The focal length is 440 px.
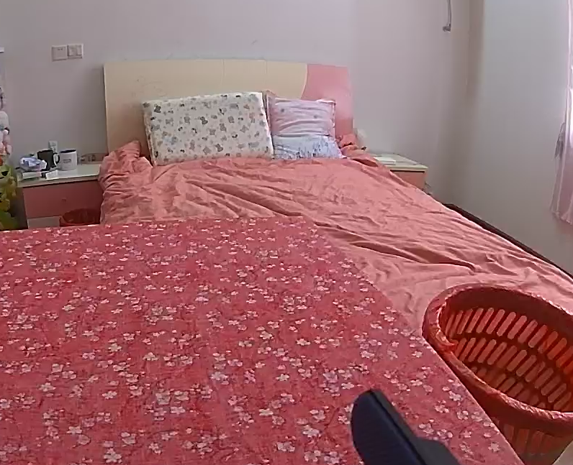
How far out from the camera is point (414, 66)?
9.325 ft

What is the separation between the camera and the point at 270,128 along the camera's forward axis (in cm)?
238.9

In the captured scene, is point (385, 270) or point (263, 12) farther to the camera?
point (263, 12)

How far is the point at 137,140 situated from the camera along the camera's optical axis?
2.239 metres

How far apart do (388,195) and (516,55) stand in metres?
1.705

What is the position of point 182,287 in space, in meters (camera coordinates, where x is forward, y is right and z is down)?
(0.482, -0.115, 0.062)

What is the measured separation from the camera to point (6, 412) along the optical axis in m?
0.263

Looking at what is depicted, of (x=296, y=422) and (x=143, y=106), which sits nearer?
(x=296, y=422)

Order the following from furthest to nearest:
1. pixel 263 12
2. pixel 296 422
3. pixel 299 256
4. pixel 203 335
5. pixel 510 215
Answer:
pixel 510 215
pixel 263 12
pixel 299 256
pixel 203 335
pixel 296 422

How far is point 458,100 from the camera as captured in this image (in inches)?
120.71

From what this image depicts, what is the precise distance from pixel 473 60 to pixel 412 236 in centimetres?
219.9

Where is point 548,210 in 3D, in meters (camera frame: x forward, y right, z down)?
(2.500, 1.720, -0.184)

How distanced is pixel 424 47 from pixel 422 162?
82.4cm

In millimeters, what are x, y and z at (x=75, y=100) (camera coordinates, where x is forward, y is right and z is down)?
(2140, -1102, -747)

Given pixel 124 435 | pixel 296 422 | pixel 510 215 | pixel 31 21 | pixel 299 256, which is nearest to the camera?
pixel 124 435

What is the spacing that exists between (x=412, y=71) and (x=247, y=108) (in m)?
1.301

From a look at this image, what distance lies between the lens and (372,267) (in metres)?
1.199

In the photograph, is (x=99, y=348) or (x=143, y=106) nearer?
(x=99, y=348)

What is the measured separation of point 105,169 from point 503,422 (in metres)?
1.976

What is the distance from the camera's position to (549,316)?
0.544 meters

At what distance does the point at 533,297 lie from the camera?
55.8 centimetres

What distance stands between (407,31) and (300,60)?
85.0cm

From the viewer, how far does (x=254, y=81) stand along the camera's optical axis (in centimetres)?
241.0
